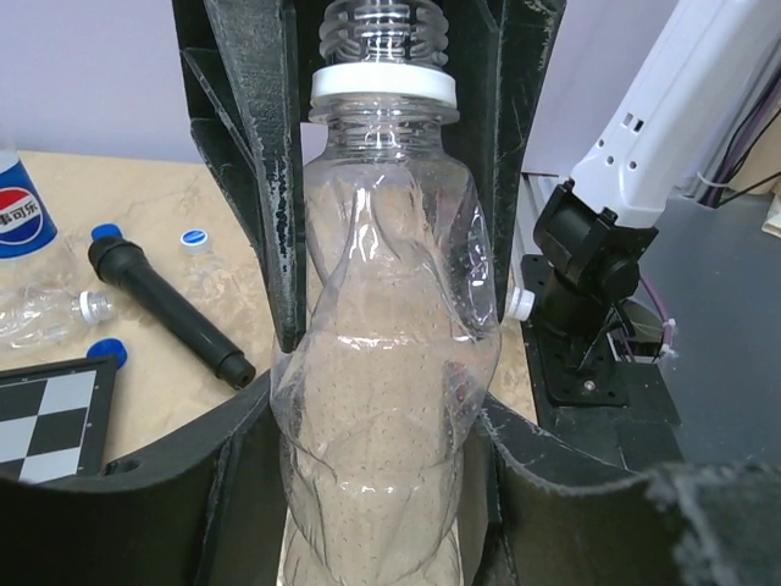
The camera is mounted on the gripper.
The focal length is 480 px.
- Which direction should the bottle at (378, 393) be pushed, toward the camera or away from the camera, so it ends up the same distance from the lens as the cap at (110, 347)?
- away from the camera
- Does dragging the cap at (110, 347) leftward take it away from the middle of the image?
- yes
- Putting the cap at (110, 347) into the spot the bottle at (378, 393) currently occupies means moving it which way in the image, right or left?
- right
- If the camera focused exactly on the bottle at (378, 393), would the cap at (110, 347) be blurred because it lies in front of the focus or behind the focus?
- behind the focus
